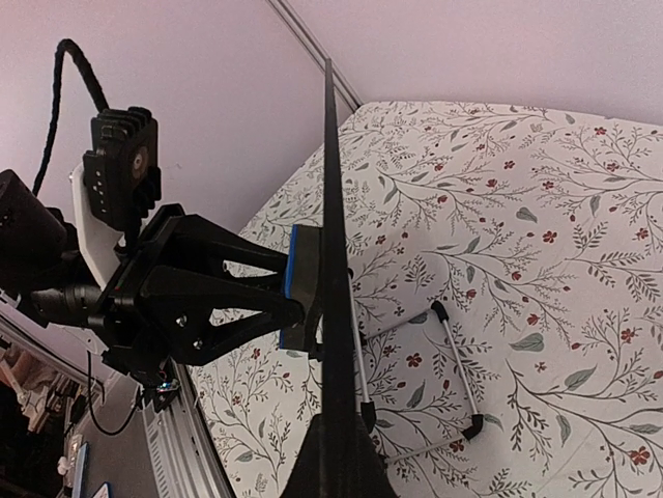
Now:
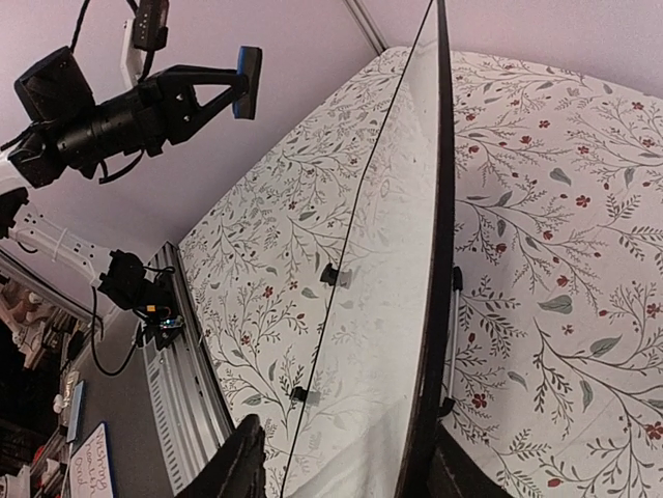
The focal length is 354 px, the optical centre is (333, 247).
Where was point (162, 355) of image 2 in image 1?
[160, 417]
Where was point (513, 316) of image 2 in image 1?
[485, 360]
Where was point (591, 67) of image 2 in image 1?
[552, 100]
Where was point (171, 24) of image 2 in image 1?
[153, 97]
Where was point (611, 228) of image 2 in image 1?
[579, 260]
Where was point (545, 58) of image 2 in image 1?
[508, 98]
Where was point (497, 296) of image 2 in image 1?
[469, 341]
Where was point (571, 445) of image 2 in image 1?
[552, 480]
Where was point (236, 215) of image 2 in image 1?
hidden
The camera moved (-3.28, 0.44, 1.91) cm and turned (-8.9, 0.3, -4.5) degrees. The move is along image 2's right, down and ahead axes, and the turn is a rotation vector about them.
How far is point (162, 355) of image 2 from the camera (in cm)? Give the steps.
Match in image 1: (160, 417)
Lens distortion: too large to triangulate
Estimated depth ≈ 56.1 cm
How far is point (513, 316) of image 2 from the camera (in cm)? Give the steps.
Match in image 1: (485, 360)
Lens distortion: too large to triangulate
Estimated depth ≈ 30.0 cm
